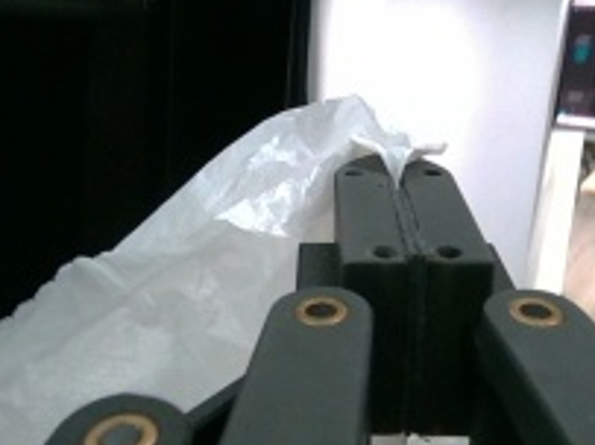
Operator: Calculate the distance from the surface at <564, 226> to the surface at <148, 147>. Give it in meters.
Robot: I get 1.417 meters.
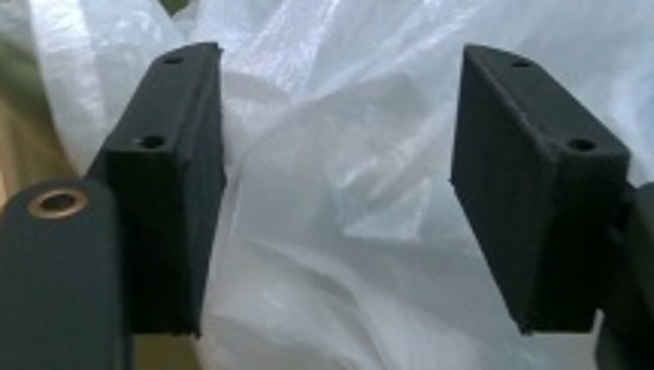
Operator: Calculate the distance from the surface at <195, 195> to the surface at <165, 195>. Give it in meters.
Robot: I get 0.008 meters.
